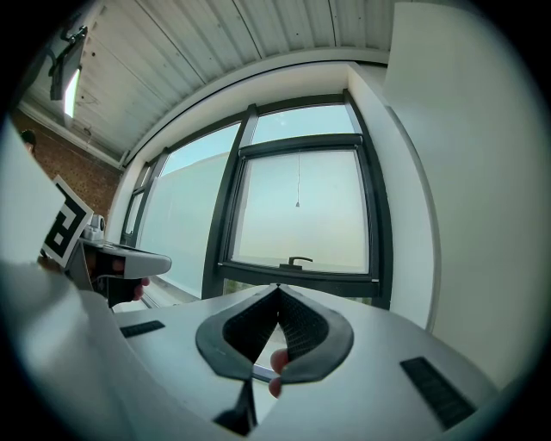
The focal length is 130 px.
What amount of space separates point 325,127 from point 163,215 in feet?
5.877

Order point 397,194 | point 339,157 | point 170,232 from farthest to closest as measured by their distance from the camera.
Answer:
point 170,232 → point 339,157 → point 397,194

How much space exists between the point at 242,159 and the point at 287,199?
1.506 ft

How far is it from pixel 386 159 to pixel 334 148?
0.325m

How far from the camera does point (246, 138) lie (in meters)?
0.956

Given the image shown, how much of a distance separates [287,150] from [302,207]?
0.401 meters

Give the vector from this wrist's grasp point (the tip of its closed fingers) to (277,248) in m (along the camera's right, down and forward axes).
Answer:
(0.004, 0.105, 0.621)

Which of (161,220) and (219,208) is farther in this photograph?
(161,220)

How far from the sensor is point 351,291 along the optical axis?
500 millimetres

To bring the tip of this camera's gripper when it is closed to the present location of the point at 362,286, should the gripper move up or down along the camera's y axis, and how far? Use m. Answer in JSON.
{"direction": "down", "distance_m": 0.244}

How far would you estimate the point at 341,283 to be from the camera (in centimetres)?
52.1

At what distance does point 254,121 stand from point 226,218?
3.241 ft

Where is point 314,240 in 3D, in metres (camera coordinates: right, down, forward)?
(0.198, 0.108, 0.683)

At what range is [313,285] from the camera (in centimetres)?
55.4

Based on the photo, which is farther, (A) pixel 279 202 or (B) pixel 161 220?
(B) pixel 161 220

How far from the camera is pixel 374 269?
0.488 metres

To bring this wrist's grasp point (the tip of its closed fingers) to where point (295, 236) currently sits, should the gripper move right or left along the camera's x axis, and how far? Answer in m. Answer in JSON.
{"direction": "right", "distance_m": 0.106}

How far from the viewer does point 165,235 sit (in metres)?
1.049

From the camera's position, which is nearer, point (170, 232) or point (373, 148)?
point (373, 148)

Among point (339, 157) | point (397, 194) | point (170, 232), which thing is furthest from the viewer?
point (170, 232)

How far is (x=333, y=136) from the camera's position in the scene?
69.9cm

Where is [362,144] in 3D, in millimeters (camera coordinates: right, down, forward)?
(519, -475, 652)

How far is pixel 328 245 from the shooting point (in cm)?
65.7

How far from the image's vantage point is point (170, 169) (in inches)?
54.44

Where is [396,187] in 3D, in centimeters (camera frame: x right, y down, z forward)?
(50.6, -14.4, 43.1)

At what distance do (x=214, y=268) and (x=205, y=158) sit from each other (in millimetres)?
1068

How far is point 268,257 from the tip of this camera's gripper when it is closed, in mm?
643
